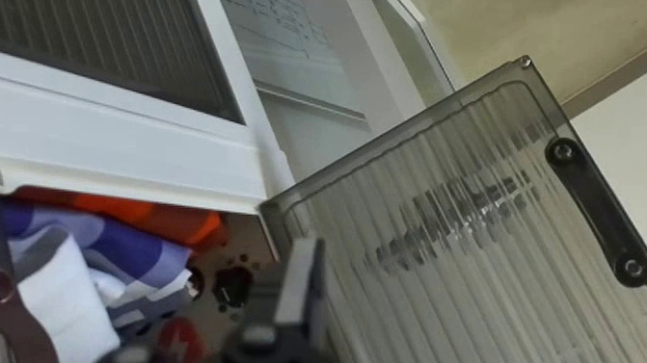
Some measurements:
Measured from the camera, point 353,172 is 45.5 cm away.
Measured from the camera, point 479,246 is 41.4 cm away.
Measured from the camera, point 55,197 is 40.0 cm away.
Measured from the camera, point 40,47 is 41.2 cm away.
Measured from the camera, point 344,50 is 87.3 cm away.
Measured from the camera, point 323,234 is 45.5 cm away.
